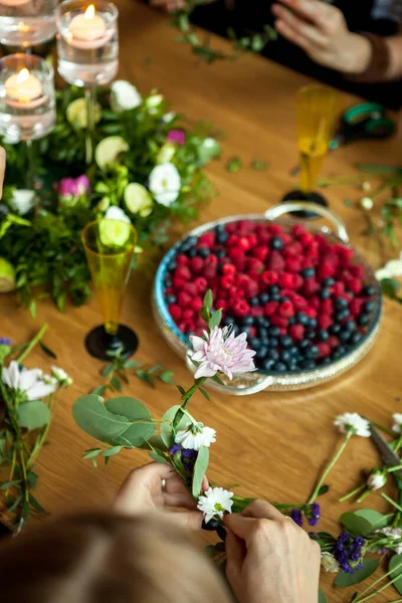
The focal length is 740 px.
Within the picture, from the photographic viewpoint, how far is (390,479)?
1085mm

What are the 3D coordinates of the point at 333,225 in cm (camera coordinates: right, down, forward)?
(27, -15, 150)

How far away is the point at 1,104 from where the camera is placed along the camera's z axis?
1.25 meters

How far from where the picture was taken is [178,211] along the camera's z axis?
4.69 feet

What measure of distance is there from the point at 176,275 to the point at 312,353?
28 cm

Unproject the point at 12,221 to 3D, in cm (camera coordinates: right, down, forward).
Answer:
(-33, -14, 130)

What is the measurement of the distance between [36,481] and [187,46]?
1.29m

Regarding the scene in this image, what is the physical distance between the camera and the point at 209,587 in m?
0.58

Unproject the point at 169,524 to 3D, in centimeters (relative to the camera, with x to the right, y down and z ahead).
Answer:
(-3, 19, 63)

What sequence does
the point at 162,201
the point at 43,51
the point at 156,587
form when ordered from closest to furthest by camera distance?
the point at 156,587, the point at 162,201, the point at 43,51

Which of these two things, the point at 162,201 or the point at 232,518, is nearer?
the point at 232,518

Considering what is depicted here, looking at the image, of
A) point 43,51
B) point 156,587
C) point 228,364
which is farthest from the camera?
point 43,51

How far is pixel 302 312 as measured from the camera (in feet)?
4.09

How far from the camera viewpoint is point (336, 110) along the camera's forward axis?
1.45m

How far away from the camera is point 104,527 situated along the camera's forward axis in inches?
22.3

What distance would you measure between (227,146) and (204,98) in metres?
0.19

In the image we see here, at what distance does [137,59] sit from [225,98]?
0.91 feet

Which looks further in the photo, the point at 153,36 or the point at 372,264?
the point at 153,36

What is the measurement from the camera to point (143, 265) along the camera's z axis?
1.37m

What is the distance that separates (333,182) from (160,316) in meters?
0.57

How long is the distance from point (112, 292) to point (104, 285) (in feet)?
0.06

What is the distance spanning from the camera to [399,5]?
2.09m

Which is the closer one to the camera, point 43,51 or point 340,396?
point 340,396
